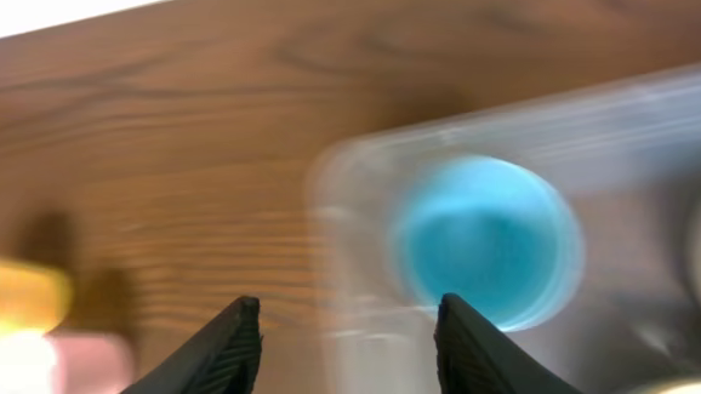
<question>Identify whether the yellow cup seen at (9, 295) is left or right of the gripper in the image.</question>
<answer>left</answer>
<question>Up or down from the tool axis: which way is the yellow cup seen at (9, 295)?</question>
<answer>down</answer>
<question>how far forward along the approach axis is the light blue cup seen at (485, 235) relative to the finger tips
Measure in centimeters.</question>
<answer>8.7 cm</answer>
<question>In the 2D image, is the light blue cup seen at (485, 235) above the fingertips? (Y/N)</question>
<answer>Y</answer>
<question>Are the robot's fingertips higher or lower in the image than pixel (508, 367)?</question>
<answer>higher</answer>
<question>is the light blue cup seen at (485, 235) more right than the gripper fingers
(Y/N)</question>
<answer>Y</answer>
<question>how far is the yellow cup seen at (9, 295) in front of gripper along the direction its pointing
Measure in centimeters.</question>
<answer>15.9 cm</answer>
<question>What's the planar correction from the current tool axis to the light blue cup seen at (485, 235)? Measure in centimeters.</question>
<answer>7.1 cm to the right, 3.6 cm down</answer>
